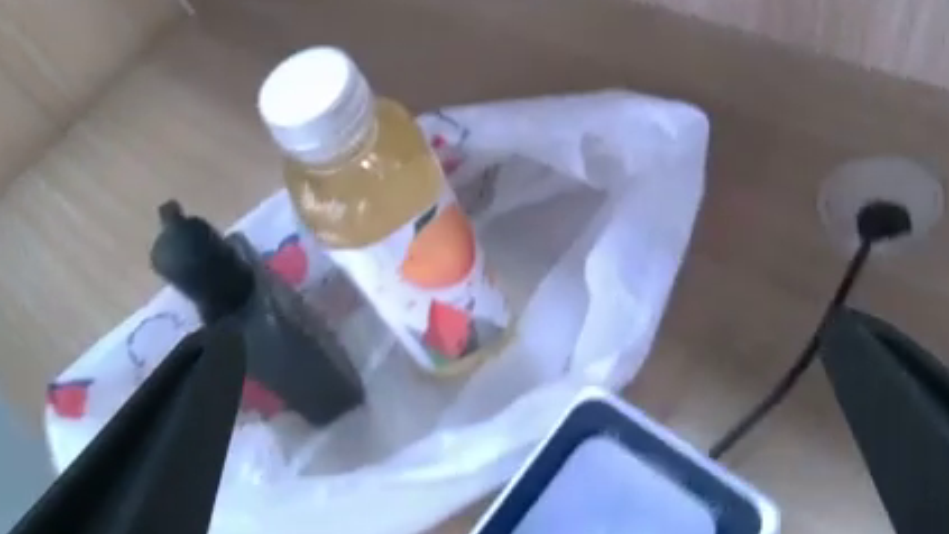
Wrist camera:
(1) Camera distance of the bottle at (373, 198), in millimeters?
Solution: 284 mm
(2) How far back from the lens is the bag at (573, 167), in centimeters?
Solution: 39.4 cm
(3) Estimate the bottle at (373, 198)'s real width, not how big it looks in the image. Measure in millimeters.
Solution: 55 mm
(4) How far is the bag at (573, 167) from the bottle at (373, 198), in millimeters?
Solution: 150 mm
